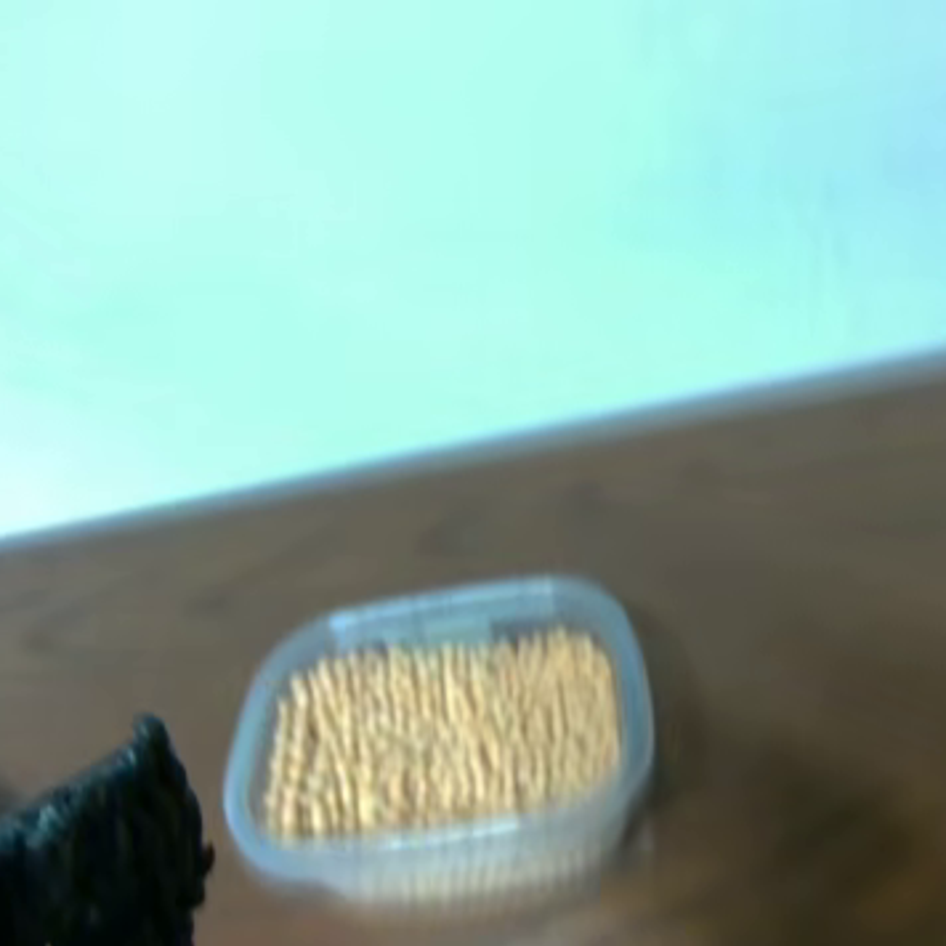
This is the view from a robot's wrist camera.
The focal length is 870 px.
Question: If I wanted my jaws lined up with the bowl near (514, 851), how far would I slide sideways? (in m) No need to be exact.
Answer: left: 0.03 m

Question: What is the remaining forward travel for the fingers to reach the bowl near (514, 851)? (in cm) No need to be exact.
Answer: approx. 14 cm

